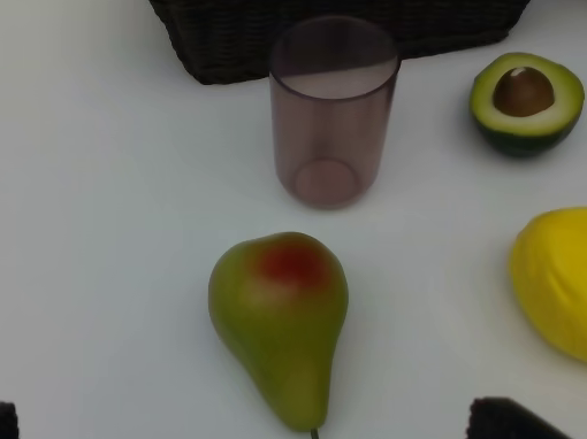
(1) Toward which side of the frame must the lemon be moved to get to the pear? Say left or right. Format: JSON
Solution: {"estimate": "left"}
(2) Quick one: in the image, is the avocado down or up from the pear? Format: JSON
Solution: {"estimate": "up"}
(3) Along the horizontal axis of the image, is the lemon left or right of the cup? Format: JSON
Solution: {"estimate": "right"}
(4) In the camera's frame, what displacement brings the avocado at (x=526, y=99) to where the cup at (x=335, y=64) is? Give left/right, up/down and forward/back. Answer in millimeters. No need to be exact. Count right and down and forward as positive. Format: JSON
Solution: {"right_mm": -116, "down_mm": -14, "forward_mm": -25}
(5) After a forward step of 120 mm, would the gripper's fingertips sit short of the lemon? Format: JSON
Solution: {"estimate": true}
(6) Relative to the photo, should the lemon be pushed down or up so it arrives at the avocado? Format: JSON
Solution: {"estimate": "up"}
